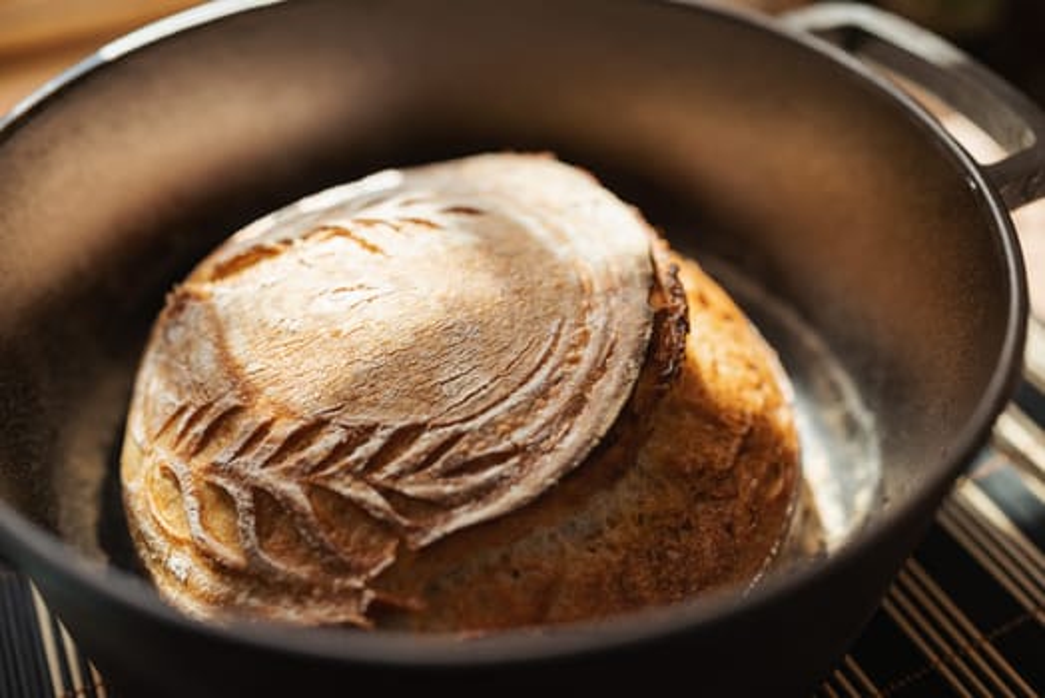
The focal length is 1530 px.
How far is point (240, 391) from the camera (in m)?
0.455
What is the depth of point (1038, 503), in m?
0.544
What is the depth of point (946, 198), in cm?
50.2
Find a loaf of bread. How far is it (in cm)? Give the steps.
Position in the image: (451, 411)
Edges: (128, 423), (786, 405)
Apparent size = √((786 - 128)² + (423 - 405)²) = 658 px
Real size ≈ 19.5 cm
Depth = focal length × real size / apparent size = 1530 × 19.5 / 658 = 45.3 cm
